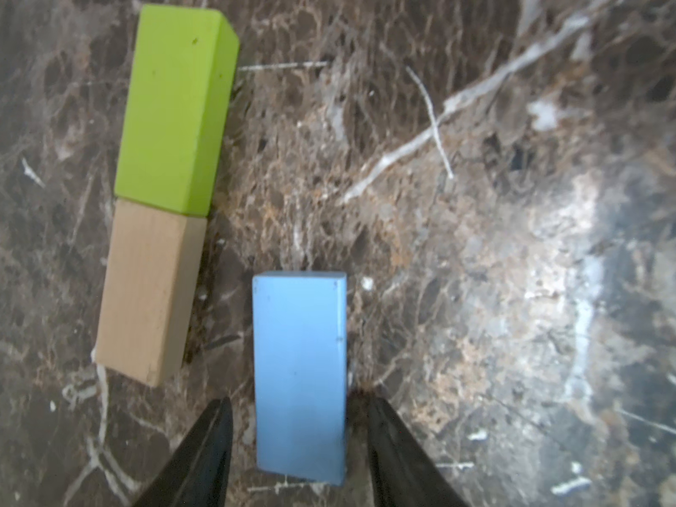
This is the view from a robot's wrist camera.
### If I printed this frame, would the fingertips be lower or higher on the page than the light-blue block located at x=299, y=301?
Lower

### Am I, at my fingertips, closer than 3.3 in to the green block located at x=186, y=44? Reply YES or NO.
NO

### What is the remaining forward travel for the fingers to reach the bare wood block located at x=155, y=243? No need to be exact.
Around 1 in

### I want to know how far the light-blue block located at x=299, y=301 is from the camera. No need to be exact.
Around 3 in

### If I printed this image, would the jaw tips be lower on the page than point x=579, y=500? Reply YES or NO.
NO

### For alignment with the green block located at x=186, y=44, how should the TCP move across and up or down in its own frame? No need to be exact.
Left by 1 in, up by 4 in

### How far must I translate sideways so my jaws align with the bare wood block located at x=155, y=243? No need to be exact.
Left by 2 in

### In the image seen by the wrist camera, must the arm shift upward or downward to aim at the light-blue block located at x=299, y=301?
Up

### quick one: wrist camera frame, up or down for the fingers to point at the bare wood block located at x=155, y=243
Up

